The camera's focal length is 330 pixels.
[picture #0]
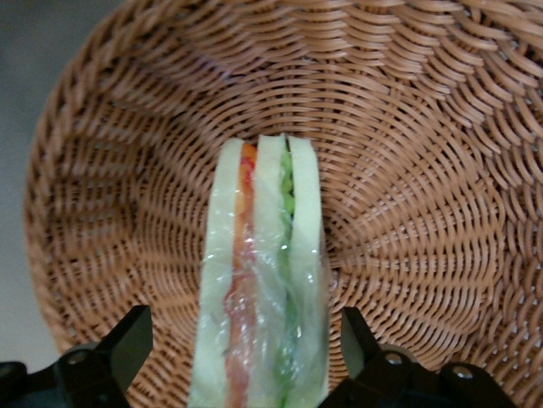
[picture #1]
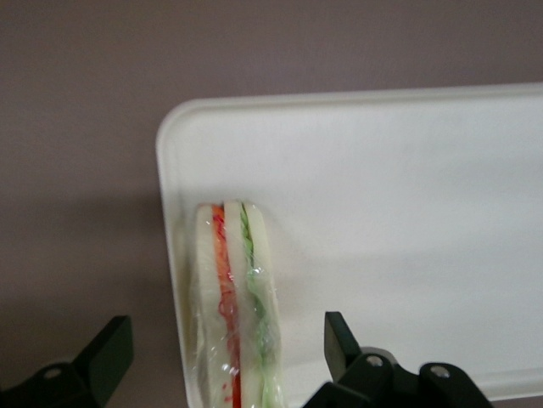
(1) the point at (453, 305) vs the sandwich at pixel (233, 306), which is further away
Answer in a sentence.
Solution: The farther one is the point at (453, 305).
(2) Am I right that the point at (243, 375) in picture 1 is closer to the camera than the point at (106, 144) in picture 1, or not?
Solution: Yes
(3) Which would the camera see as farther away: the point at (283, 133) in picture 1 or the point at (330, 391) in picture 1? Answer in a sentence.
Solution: It would be the point at (283, 133) in picture 1.
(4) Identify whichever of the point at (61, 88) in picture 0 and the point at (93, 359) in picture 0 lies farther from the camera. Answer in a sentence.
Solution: The point at (61, 88) in picture 0 is the farther one.
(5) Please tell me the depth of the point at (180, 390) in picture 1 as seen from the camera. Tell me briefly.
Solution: Around 27.9 cm.
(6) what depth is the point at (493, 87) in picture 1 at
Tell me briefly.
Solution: Estimated at 25.5 cm.
